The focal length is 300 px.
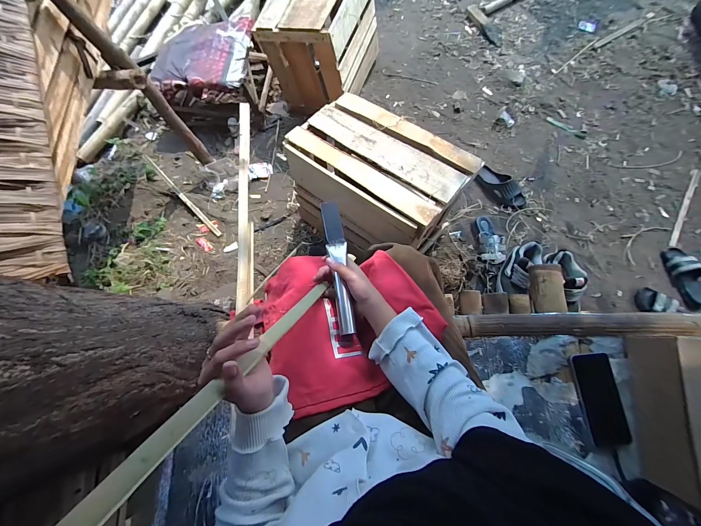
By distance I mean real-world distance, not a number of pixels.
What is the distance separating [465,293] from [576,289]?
2.303 feet

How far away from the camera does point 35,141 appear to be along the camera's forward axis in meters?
0.675

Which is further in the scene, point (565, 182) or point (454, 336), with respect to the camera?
point (565, 182)

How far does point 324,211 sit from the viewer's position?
60.5 centimetres

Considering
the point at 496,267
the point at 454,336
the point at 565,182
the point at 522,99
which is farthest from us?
the point at 522,99

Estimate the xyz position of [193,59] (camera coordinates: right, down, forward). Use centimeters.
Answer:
(-68.7, -89.3, 131.9)

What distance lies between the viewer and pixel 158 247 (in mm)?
1128

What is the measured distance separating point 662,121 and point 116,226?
2.563m

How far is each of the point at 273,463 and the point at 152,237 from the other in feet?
3.522

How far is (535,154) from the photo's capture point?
1397mm

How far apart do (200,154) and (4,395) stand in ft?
3.954

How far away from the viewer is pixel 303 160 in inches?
36.44

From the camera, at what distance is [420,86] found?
1.584 metres

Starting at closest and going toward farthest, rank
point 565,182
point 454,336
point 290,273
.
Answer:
point 454,336, point 290,273, point 565,182

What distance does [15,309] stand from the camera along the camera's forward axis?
1.057ft

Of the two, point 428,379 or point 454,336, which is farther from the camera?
point 454,336

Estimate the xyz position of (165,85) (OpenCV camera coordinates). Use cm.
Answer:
(-81.4, -78.0, 132.2)

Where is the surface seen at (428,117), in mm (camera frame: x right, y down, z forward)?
(389, -723, 1488)

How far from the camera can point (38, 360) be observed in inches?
11.54

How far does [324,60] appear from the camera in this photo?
4.048 feet

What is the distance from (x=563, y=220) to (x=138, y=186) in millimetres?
1833

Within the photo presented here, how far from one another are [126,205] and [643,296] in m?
2.101
